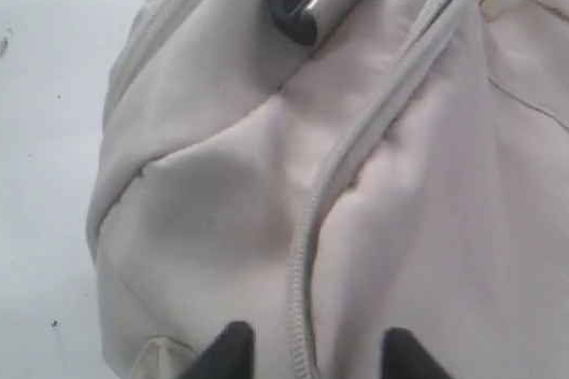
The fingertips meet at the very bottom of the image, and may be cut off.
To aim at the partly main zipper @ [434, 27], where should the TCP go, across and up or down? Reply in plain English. To aim the arm at the partly main zipper @ [434, 27], jog it 0.039 meters right and 0.071 meters up.
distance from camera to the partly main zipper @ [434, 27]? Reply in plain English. The distance from the camera to the partly main zipper @ [434, 27] comes out to 0.177 meters.
